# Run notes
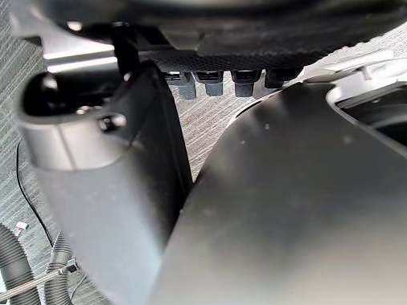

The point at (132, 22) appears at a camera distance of 5cm.
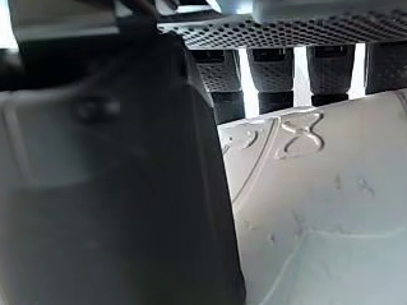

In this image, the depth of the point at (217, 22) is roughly 9cm.
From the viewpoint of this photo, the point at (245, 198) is 10cm away.
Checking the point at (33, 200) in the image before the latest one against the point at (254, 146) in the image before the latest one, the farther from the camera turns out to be the point at (33, 200) in the image before the latest one.
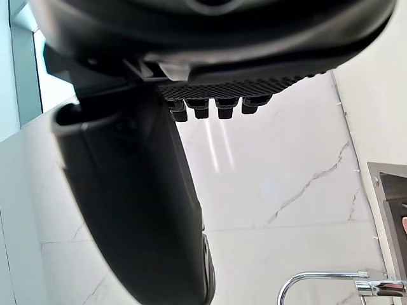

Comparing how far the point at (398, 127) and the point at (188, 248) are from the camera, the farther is the point at (398, 127).
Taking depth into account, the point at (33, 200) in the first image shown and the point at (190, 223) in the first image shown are 114cm apart.
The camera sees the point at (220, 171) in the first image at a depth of 7cm.
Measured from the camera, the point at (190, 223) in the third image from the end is 6cm away.
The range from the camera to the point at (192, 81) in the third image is 7cm.
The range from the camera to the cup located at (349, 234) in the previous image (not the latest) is 8cm.
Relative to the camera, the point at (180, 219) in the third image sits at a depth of 6cm.
